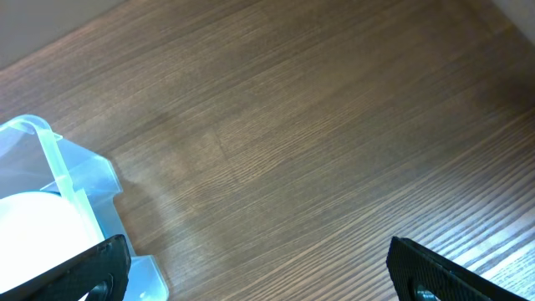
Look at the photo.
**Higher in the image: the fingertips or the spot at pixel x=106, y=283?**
the fingertips

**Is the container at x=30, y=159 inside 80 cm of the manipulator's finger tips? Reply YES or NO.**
YES

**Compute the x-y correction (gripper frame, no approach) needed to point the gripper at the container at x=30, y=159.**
29.5 cm left, 7.9 cm down

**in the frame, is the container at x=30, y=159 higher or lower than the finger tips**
higher

